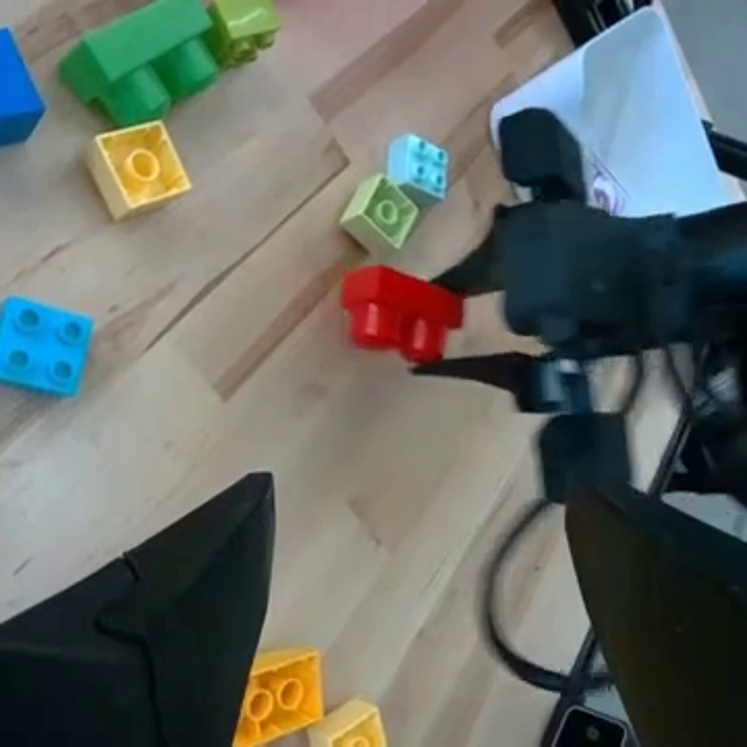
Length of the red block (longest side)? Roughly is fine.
~2 inches.
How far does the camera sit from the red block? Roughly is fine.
~14 inches.
